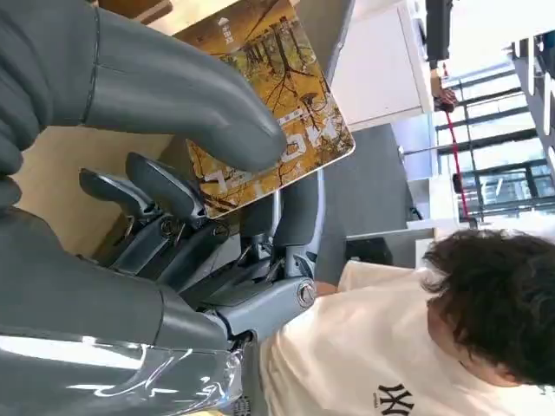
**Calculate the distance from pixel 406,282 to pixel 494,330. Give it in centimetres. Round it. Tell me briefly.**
Straight-line distance, pixel 406,282 to pixel 494,330: 38 centimetres.

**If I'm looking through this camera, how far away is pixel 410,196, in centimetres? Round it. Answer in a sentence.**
From the viewpoint of this photo, pixel 410,196 is 535 centimetres away.

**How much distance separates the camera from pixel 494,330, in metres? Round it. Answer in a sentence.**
Along the camera's viewing axis, pixel 494,330 is 0.47 metres out.

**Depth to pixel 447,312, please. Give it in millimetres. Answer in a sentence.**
The depth of pixel 447,312 is 526 millimetres.

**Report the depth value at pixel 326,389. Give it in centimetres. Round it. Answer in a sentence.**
In this image, the depth of pixel 326,389 is roughly 71 centimetres.

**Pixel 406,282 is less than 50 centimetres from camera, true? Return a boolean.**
false

